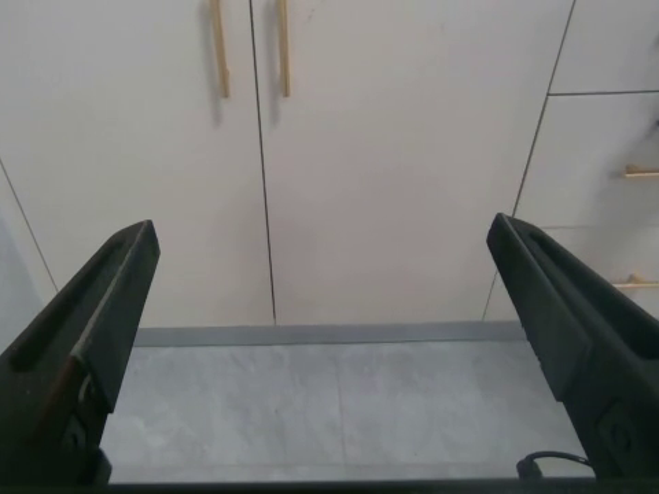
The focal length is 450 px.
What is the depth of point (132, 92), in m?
0.623
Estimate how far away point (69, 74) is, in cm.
60.5
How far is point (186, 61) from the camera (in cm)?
60.1
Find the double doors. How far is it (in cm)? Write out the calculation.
Position in the image: (253, 139)
Edge pixels: (2, 163), (526, 163)
Apparent size = 526 − 2 = 524 px
True size ≈ 81.5 cm
Distance = focal length × true size / apparent size = 450 × 81.5 / 524 = 70.0 cm
